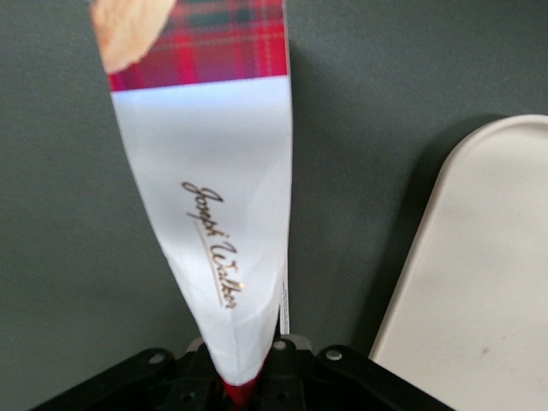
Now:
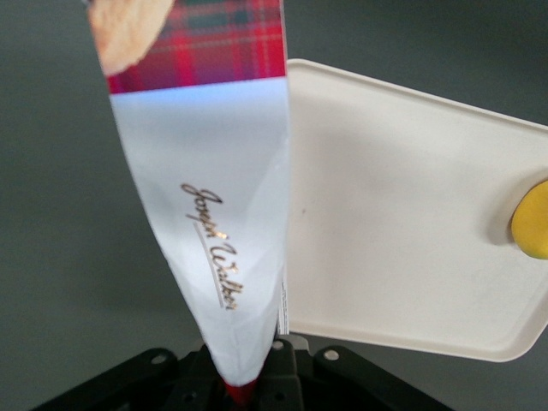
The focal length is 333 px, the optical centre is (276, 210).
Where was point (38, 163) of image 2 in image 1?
[73, 275]
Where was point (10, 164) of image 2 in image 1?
[32, 276]
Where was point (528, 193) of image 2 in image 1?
out of view
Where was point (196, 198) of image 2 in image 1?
moved
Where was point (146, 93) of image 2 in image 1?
moved
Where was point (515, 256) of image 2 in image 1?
out of view
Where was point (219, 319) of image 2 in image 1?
moved
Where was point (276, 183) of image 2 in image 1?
moved
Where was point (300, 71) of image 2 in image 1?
[512, 132]
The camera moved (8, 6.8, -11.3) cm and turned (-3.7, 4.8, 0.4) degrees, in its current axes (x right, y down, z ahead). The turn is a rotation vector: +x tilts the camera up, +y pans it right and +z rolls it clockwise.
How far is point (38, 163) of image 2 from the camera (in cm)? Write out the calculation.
Match in image 1: (73, 275)
Lens distortion: small
With the camera's turn undone = (73, 275) rotated by (3.7, -4.8, -0.4) degrees = (36, 258)
Shift in y = 258 - 163 = 95 px
Pixels from centre = 258 - 210 = 48 px
Depth = (focal length * move down - pixels from centre * move ahead) / shift = (333 * 6.8 - 48 * (-11.3)) / 95 = (2264.4 - (-542.4)) / 95 = 2806.8 / 95 = 29.5 cm
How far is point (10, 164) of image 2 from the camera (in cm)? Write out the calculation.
Match in image 1: (32, 276)
Lens distortion: small
With the camera's turn undone = (32, 276) rotated by (3.7, -4.8, -0.4) degrees = (-10, 260)
Shift in y = 260 - 164 = 96 px
Pixels from centre = 260 - 210 = 50 px
Depth = (focal length * move down - pixels from centre * move ahead) / shift = (333 * 6.8 - 50 * (-11.3)) / 96 = (2264.4 - (-565)) / 96 = 2829.4 / 96 = 29.5 cm
